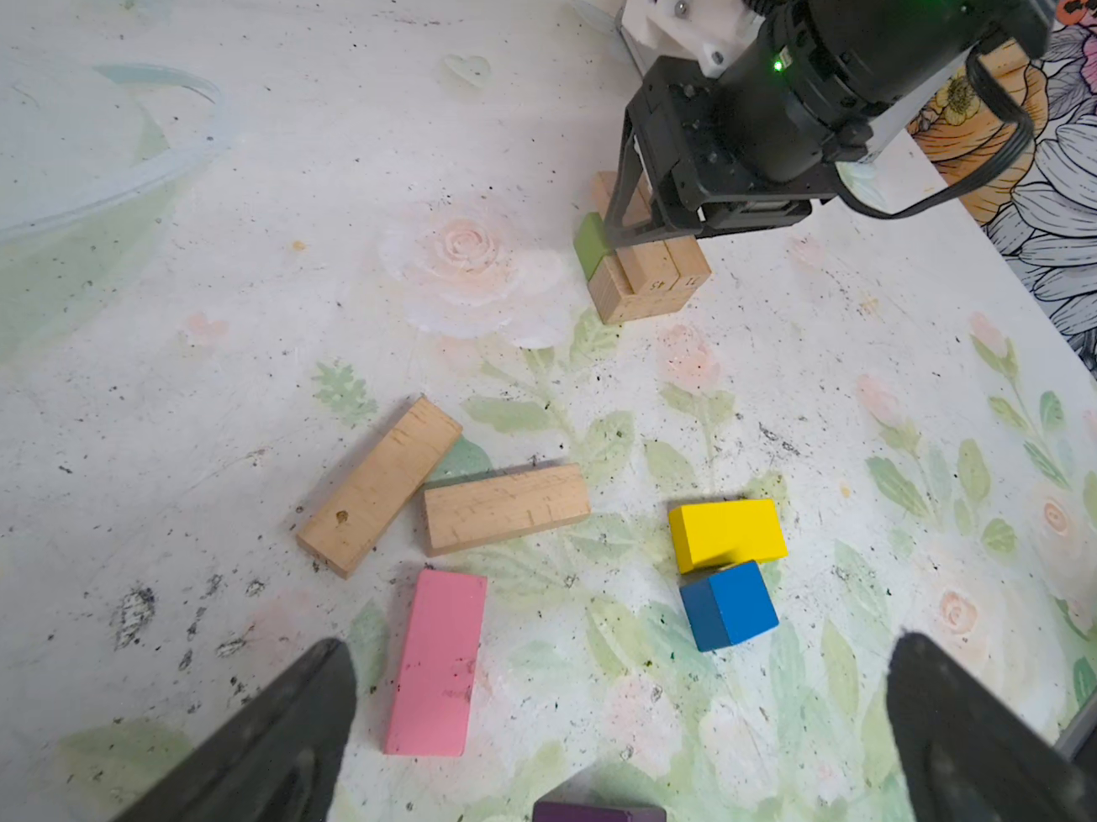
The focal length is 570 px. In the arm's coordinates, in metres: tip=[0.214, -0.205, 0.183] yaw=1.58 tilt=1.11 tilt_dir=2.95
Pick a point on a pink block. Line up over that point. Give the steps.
Pink block: pixel (429, 719)
Spot straight below the gripper: (462, 731)
Offset right in the picture ≈ -0.012 m
Offset up in the picture ≈ 0.003 m
Picture right, in the arm's axes = (cos(yaw), sin(yaw)) = (cos(1.58), sin(1.58)) = (-0.009, 1.000)
Picture up, in the arm's axes = (-sin(yaw), cos(yaw)) = (-1.000, -0.009)
Move = offset right × picture right + offset up × picture up = -0.012 × (-0.009, 1.000) + 0.003 × (-1.000, -0.009) = (-0.003, -0.012) m
Target = tip + move = (0.214, -0.205) + (-0.003, -0.012) = (0.211, -0.217) m
Length of the move = √((-0.003)² + (-0.012)²) = 0.012 m
Already lined up (within 0.02 m)? 0.012 < 0.02, so yes
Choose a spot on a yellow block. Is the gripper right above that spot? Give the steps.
Yellow block: pixel (726, 530)
Spot straight below the gripper: (462, 731)
Offset right in the picture ≈ 0.123 m
Offset up in the picture ≈ 0.085 m
Picture right, in the arm's axes = (cos(yaw), sin(yaw)) = (cos(1.58), sin(1.58)) = (-0.009, 1.000)
Picture up, in the arm's axes = (-sin(yaw), cos(yaw)) = (-1.000, -0.009)
Move = offset right × picture right + offset up × picture up = 0.123 × (-0.009, 1.000) + 0.085 × (-1.000, -0.009) = (-0.086, 0.122) m
Target = tip + move = (0.214, -0.205) + (-0.086, 0.122) = (0.128, -0.083) m
Length of the move = √((-0.086)² + 0.122²) = 0.149 m
Lined up (within 0.02 m)? 0.149 ≥ 0.02, so no
